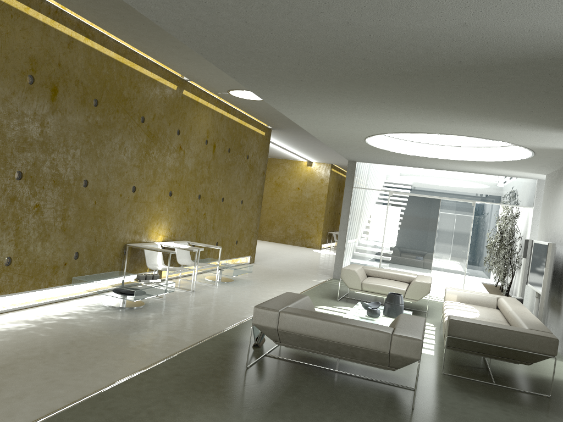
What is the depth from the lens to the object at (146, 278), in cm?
630.7
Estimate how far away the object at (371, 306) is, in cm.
680.2
